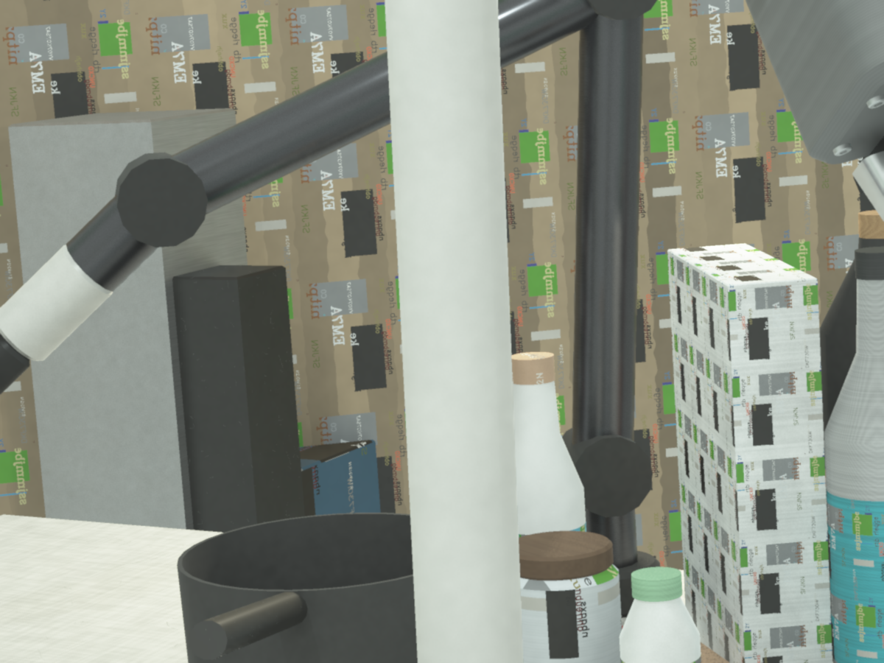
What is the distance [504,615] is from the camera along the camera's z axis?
3.354 ft

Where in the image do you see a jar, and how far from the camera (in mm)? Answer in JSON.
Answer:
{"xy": [569, 598], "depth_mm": 1350}

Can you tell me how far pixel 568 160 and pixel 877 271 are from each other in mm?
2510

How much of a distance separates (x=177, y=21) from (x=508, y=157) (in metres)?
0.619

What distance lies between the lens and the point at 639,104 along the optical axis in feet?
5.321

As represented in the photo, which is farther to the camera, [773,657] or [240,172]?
[240,172]

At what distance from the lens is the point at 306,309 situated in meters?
3.784

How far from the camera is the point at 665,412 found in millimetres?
3938

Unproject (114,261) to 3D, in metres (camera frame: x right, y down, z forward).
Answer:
(-0.228, -0.049, 1.517)

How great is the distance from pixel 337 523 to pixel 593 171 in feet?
1.062

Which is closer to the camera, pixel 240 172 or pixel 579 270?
pixel 240 172

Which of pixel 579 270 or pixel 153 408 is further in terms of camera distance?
pixel 153 408

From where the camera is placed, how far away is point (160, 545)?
6.461 ft

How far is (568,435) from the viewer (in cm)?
168.5

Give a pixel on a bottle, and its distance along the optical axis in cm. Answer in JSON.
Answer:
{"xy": [658, 621], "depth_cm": 129.0}

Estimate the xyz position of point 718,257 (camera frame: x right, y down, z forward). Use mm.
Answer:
(188, -50, 1482)

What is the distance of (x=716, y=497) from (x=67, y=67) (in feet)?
7.933

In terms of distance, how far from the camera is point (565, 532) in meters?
1.409

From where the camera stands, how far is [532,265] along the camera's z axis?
3851mm
